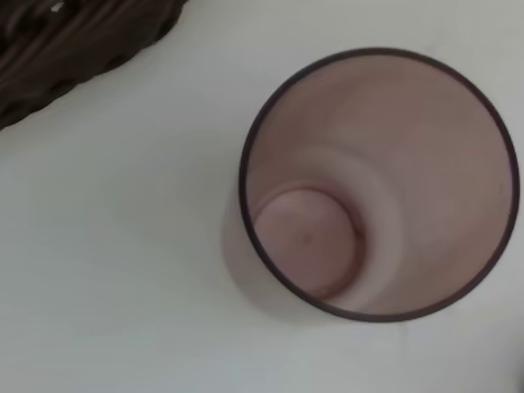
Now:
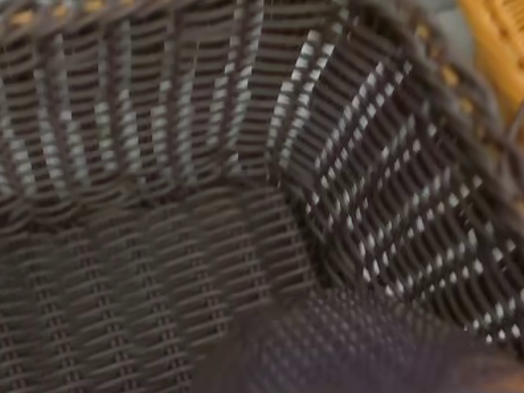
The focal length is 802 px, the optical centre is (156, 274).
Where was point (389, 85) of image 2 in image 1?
out of view
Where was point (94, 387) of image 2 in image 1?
out of view
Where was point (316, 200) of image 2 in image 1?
out of view
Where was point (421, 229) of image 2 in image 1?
out of view
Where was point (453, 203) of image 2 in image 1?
out of view
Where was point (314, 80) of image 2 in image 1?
out of view
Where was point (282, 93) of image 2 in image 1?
out of view
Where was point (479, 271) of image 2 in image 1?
out of view
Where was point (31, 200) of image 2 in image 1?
out of view
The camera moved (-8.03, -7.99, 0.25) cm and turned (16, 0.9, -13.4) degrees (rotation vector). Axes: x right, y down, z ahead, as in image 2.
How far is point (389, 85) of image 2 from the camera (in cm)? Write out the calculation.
Match in image 1: out of view, so can't triangulate
Depth ≈ 28.6 cm
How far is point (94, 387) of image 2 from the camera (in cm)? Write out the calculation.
Match in image 1: out of view, so can't triangulate
Depth ≈ 30.8 cm
